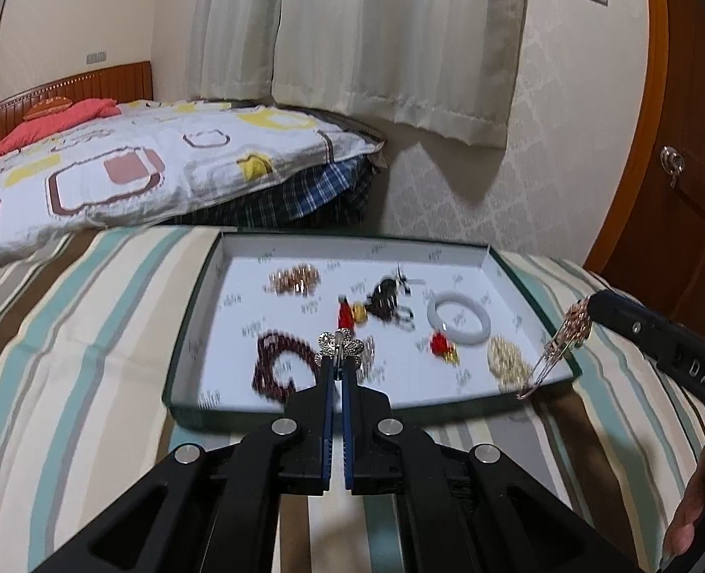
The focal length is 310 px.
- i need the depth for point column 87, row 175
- 40.7 cm
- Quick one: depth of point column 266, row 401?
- 19.5 cm
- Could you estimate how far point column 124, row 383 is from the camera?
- 17.5 cm
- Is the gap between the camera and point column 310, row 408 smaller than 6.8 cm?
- no
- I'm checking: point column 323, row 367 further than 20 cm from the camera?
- no
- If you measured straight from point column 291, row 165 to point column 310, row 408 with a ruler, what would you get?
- 69.4 cm
